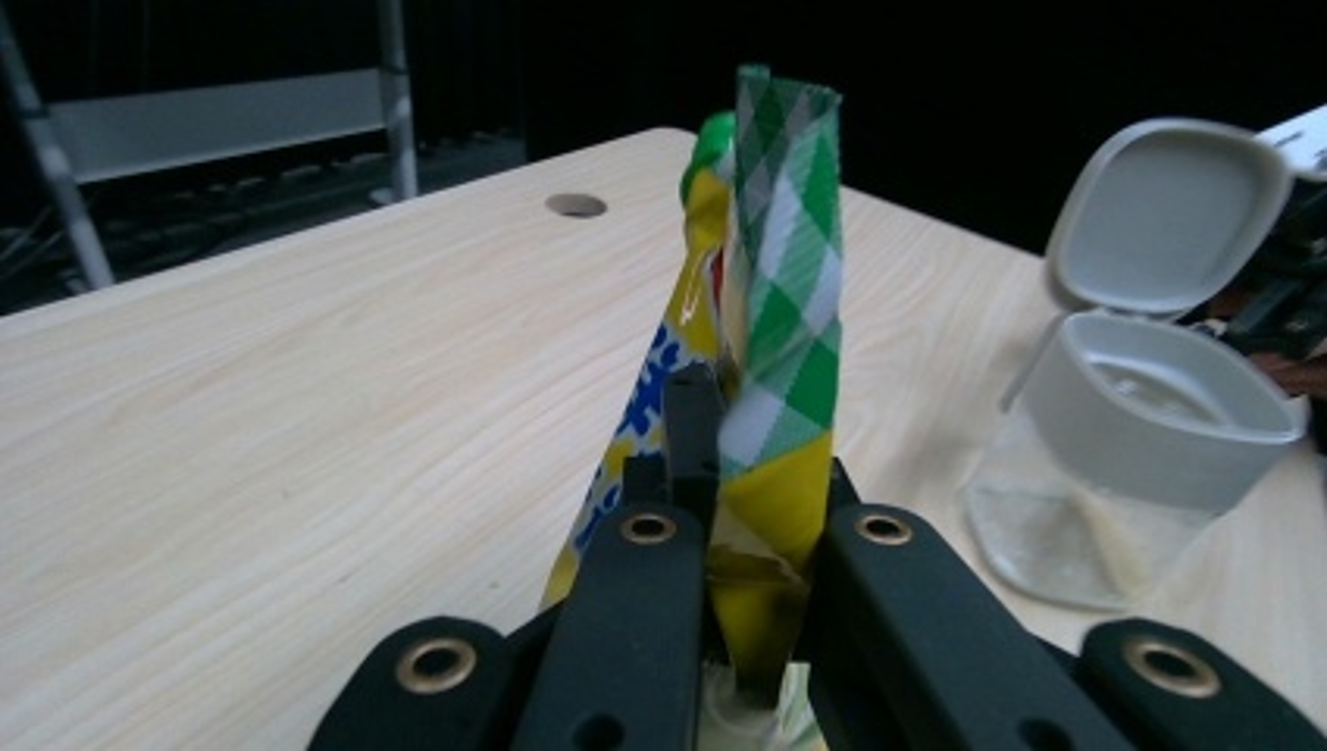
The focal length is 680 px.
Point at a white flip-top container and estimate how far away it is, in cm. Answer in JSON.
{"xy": [1150, 430], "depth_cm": 23.2}
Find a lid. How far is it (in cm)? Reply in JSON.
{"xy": [1181, 189], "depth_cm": 27.0}
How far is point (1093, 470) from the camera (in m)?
0.252
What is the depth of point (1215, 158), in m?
0.261
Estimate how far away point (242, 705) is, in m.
0.214
